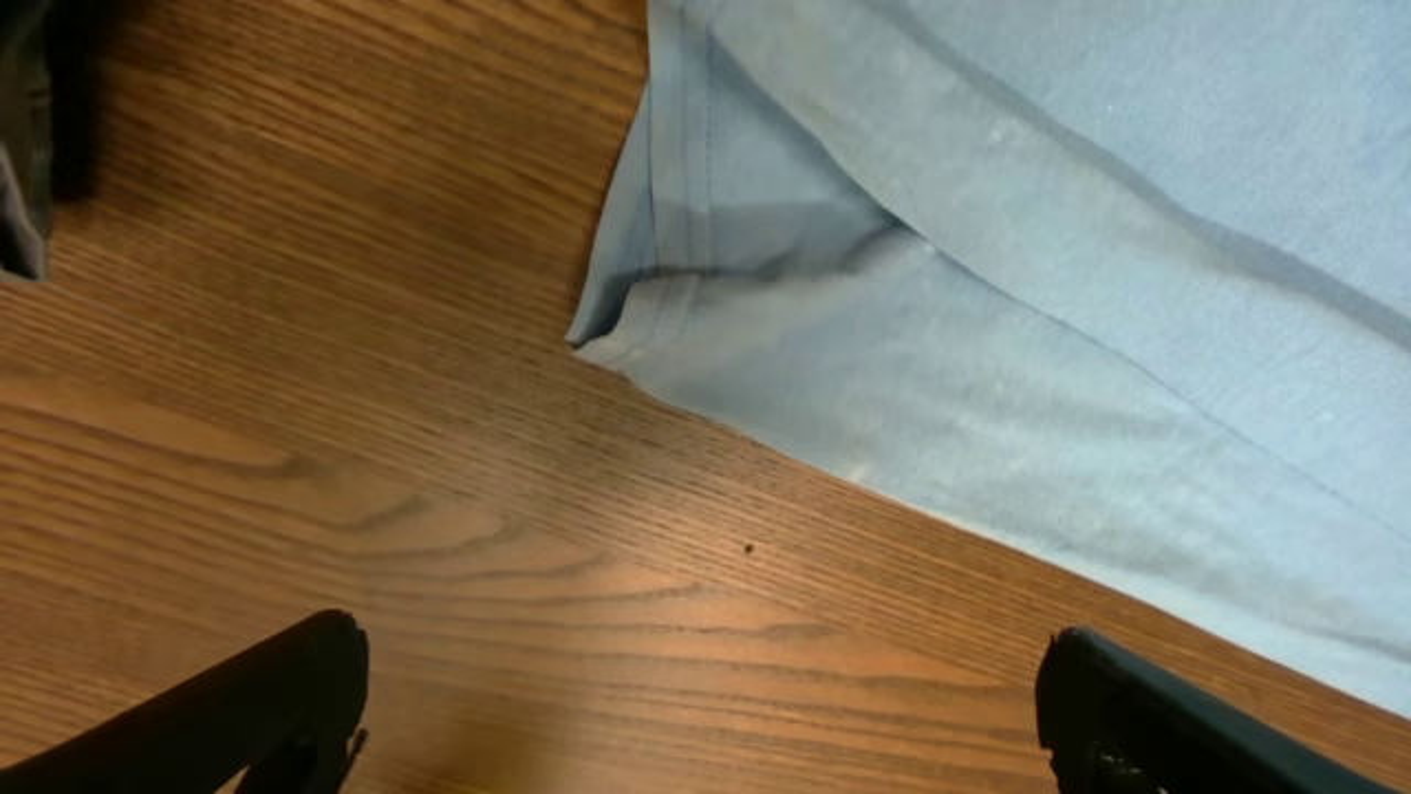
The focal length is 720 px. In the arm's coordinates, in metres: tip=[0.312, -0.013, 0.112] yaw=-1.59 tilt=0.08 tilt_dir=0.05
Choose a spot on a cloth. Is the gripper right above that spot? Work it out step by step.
Cloth: pixel (1002, 250)
Going straight down, the gripper lands at: (708, 364)
Gap right in the picture ≈ 0.078 m
Gap up in the picture ≈ 0.034 m
Picture right, in the arm's axes = (cos(yaw), sin(yaw)) = (cos(-1.59), sin(-1.59)) = (-0.019, -1.000)
Picture up, in the arm's axes = (-sin(yaw), cos(yaw)) = (1.000, -0.019)
Move = gap right × picture right + gap up × picture up = 0.078 × (-0.019, -1.000) + 0.034 × (1.000, -0.019) = (0.033, -0.079) m
Target = tip + move = (0.312, -0.013) + (0.033, -0.079) = (0.345, -0.092) m
Distance to move = √(0.033² + (-0.079)²) = 0.086 m
Lined up (within 0.02 m)? 0.086 ≥ 0.02, so no
